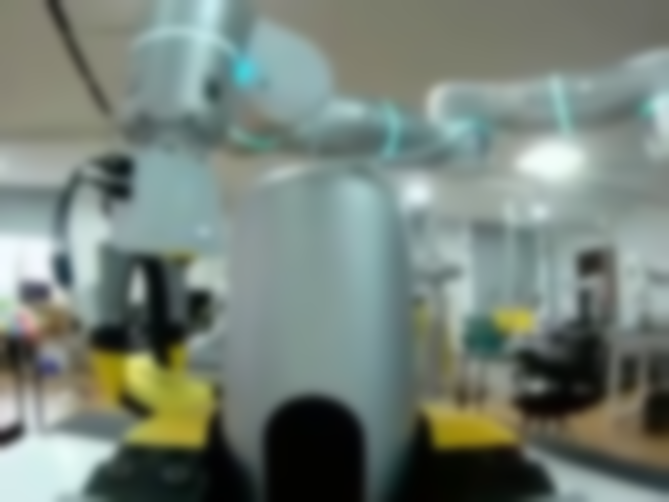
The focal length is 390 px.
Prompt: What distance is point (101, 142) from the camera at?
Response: 3.48 metres

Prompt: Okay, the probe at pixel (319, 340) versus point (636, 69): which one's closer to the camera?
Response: The probe at pixel (319, 340)

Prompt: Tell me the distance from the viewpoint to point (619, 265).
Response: 4.51 metres

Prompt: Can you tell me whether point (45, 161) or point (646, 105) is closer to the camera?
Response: Point (646, 105)

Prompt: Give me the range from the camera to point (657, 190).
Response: 4.09 metres

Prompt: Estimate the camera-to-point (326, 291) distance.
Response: 0.08 metres

